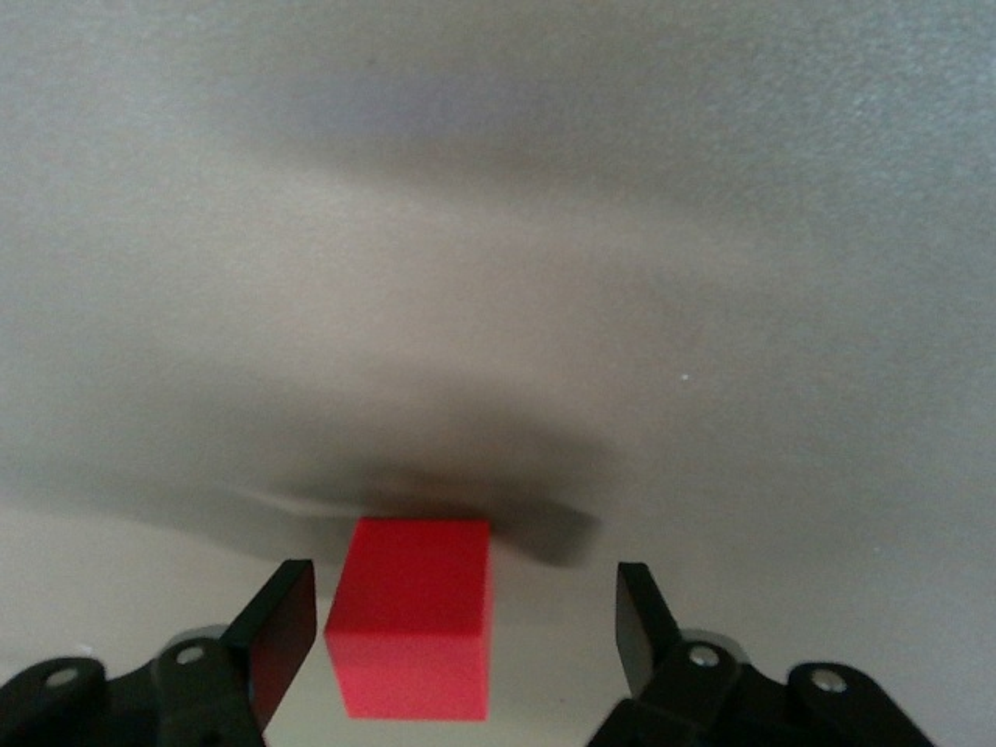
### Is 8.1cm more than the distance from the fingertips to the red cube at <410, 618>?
Yep

